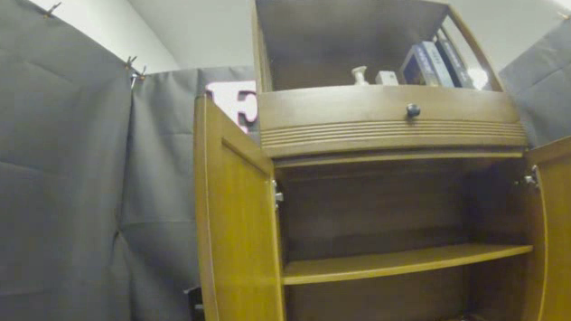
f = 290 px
What's the distance from my viewpoint to point (152,197)? Tell me briefly. Roughly 1067 millimeters from the viewpoint.
From the camera, how far is point (195,80)? Tell me briefly. 1272 millimeters.
If you measured from the camera, would point (235,89) or point (443,153) be closer? Tell me briefly. point (443,153)
Who's closer to the camera, point (245,113) or the brown wooden shoe cabinet @ (392,129)? Answer in a sentence. The brown wooden shoe cabinet @ (392,129) is nearer.
